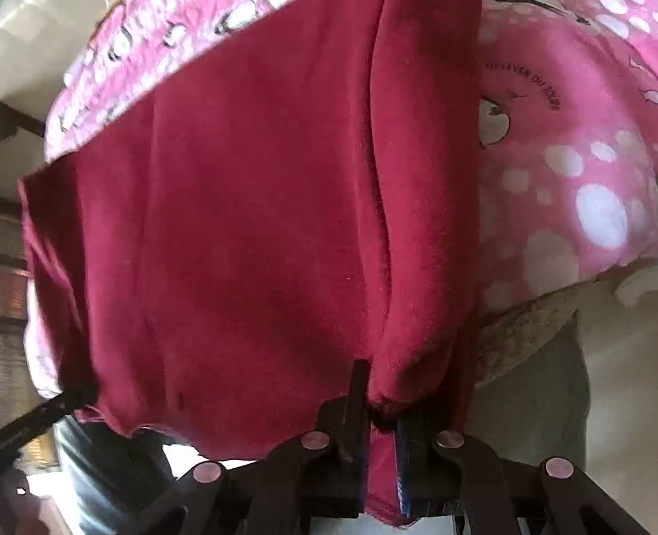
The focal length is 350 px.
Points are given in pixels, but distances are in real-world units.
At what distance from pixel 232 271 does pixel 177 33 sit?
1.112 feet

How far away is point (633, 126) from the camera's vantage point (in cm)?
8.9

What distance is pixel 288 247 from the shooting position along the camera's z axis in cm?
14.0

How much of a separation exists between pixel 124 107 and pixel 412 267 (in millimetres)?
400

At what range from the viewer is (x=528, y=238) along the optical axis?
0.099 metres

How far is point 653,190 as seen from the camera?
0.081 m

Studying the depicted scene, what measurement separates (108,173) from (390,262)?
23.4 cm

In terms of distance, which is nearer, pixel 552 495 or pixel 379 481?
pixel 552 495

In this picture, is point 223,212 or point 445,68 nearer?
point 445,68

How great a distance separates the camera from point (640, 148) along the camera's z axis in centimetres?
8.6

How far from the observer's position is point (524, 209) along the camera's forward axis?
0.101 metres

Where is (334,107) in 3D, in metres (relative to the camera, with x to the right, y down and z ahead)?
(0.001, -0.069, 0.139)

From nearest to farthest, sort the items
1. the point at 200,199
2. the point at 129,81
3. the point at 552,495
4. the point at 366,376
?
the point at 552,495 < the point at 366,376 < the point at 200,199 < the point at 129,81

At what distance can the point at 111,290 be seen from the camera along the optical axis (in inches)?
7.96

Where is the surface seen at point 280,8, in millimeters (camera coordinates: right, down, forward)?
(-35, -158, 168)

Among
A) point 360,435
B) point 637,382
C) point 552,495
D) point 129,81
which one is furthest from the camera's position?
point 637,382

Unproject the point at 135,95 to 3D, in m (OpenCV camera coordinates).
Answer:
(-0.226, -0.194, 0.318)

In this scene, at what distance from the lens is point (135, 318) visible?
18.6 cm

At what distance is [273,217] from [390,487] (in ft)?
0.386

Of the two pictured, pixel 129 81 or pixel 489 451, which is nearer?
pixel 489 451

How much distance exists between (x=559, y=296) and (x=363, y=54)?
120mm

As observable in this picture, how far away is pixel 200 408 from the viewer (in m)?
0.157
